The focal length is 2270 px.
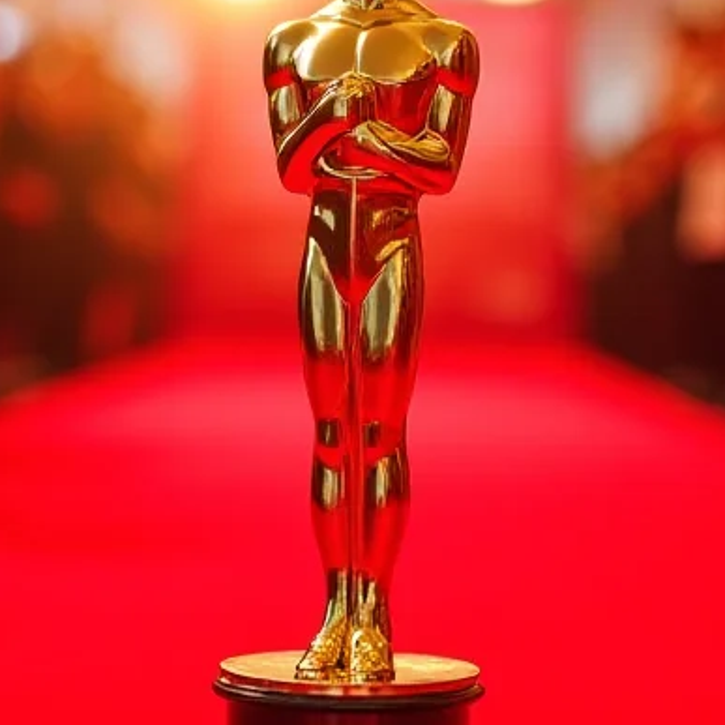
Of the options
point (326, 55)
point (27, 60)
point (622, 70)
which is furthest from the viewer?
point (622, 70)

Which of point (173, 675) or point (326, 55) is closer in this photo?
point (326, 55)

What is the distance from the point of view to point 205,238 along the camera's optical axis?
1193 centimetres

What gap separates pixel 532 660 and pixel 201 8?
30.8 feet

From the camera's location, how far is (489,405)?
8.43 m

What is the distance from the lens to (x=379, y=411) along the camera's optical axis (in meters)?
1.75

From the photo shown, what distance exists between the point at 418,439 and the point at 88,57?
17.0 feet

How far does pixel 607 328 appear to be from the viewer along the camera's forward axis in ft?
54.7

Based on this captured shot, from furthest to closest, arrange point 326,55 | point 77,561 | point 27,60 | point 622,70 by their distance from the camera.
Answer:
point 622,70, point 27,60, point 77,561, point 326,55

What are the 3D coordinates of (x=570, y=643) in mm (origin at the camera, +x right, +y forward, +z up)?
(286, 3140, -386)

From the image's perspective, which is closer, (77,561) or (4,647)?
(4,647)

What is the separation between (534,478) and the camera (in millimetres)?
5702

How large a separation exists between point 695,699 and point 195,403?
19.0 ft

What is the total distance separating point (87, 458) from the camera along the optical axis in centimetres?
616

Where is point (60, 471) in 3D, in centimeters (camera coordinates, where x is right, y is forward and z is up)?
(-77, 577, -28)

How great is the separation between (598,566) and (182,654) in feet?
4.16

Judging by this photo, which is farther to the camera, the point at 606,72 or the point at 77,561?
the point at 606,72

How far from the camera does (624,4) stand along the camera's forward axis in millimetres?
27142

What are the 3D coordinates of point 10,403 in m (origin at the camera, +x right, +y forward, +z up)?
(-1.33, 8.58, -0.16)

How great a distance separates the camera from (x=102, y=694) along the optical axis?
2649 mm

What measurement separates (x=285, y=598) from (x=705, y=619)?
0.64 meters

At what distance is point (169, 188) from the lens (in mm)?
14342

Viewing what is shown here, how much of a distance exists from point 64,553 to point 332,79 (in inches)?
97.0
